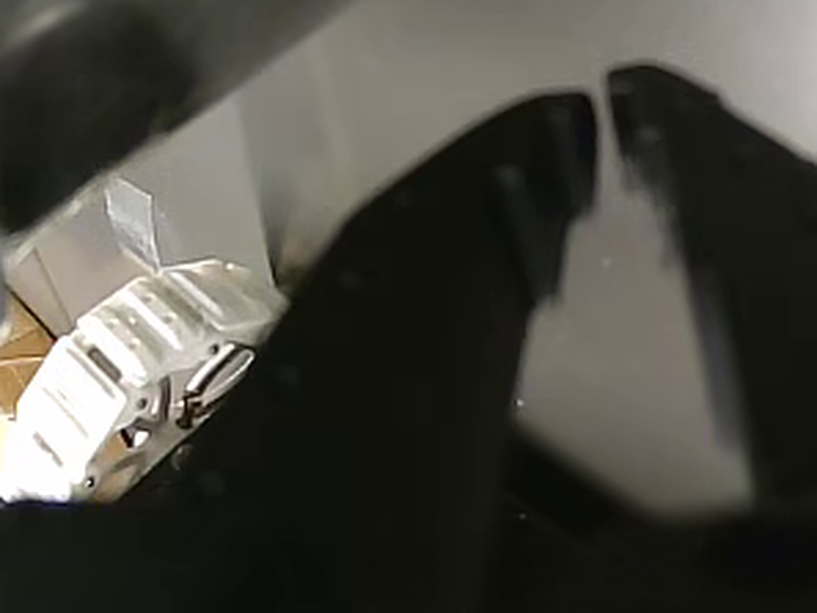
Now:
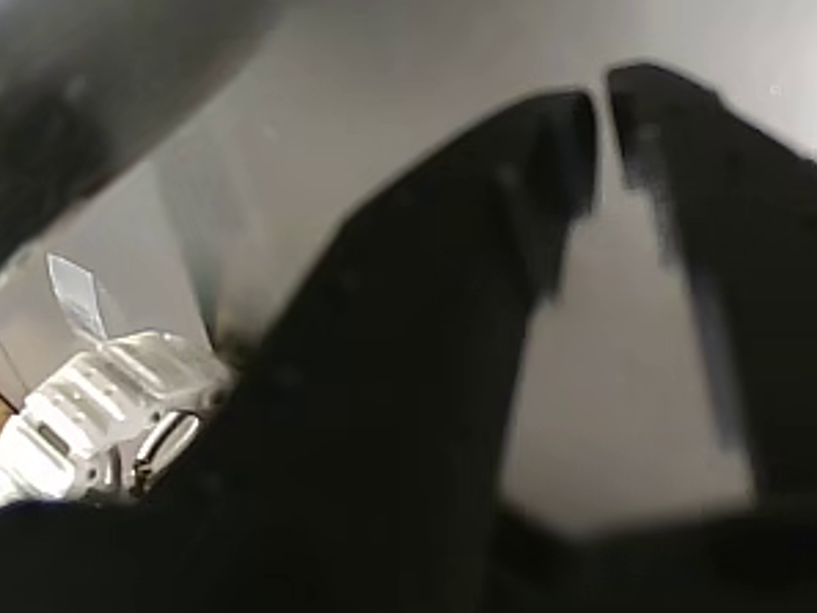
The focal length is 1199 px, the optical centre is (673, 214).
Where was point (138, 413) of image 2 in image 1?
[196, 343]
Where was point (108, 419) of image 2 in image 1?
[164, 347]
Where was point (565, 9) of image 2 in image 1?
out of view
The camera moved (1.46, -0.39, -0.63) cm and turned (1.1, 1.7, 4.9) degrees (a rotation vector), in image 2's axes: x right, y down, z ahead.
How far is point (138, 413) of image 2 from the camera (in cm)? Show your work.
Same point in image 1: (196, 343)
Lens distortion: too large to triangulate
Depth ≈ 28.3 cm
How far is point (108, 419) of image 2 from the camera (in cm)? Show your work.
Same point in image 1: (164, 347)
Lens distortion: too large to triangulate
Depth ≈ 27.7 cm
